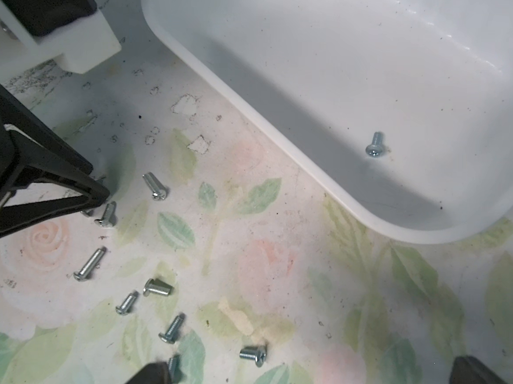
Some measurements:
the screw located at (82, 274) lateral displacement: Left by 0.159 metres.
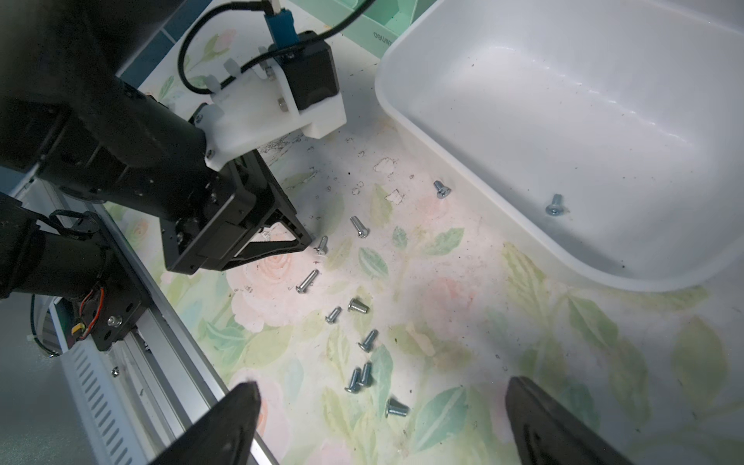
the screw located at (300, 288) lateral displacement: Left by 0.070 metres.
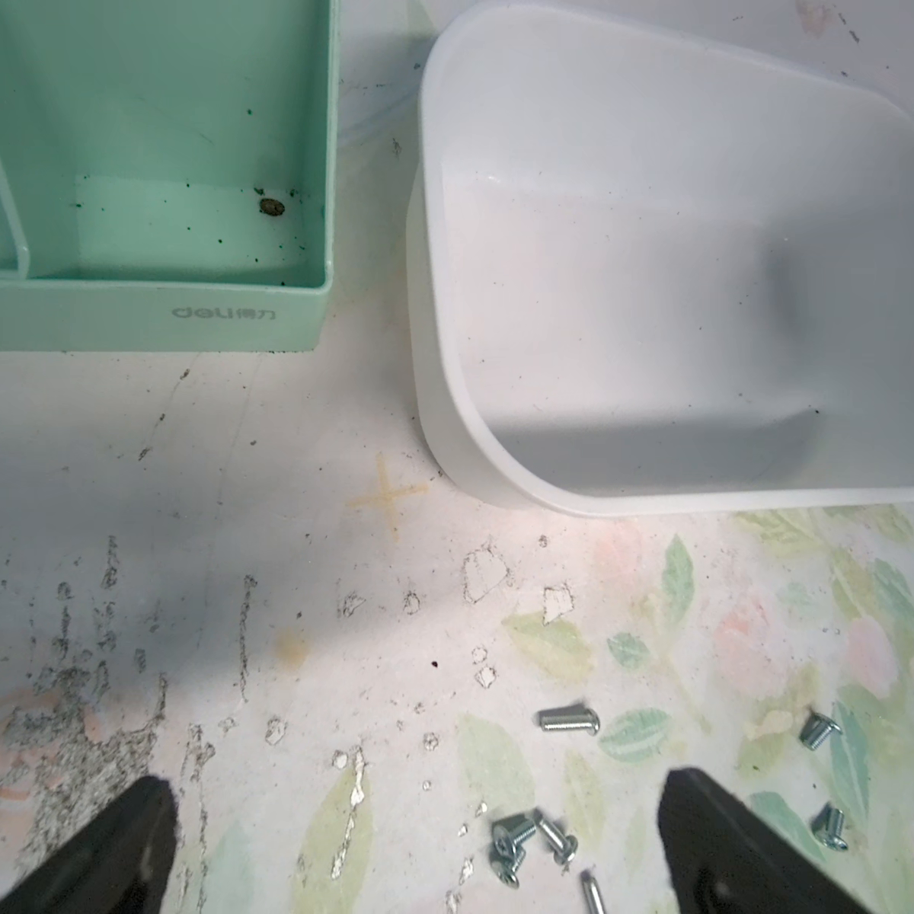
the screw located at (560, 718) lateral displacement: Right by 0.056 metres.
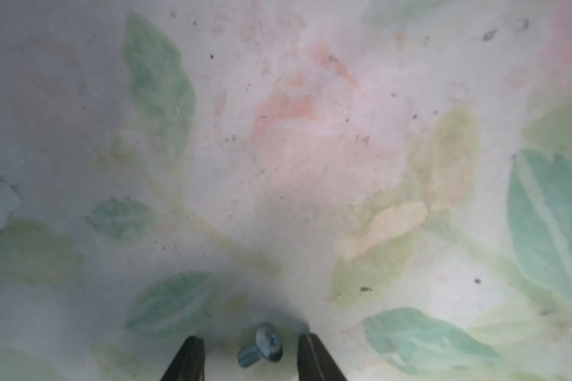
the screw lateral displacement: Right by 0.005 metres.
